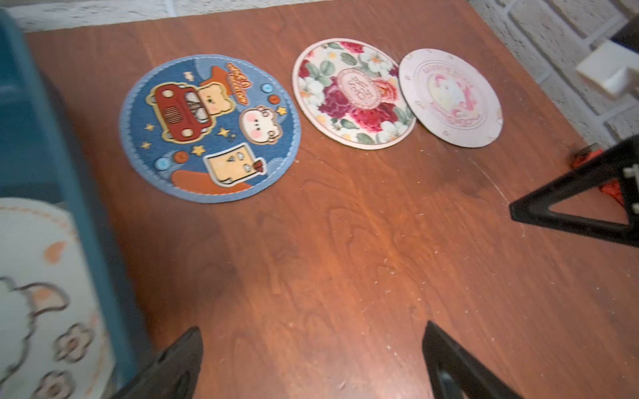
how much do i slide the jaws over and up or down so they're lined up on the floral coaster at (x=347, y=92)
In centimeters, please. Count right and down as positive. +4.4, -7.8
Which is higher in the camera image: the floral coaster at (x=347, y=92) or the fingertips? the floral coaster at (x=347, y=92)
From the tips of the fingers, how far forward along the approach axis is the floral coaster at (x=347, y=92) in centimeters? 27.0
